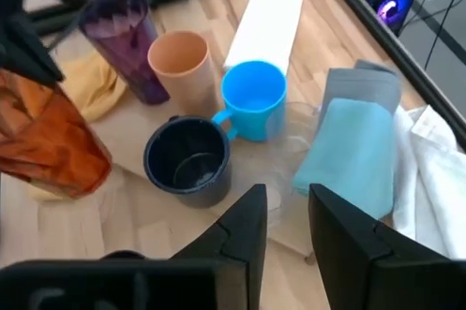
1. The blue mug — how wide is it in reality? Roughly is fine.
9 centimeters
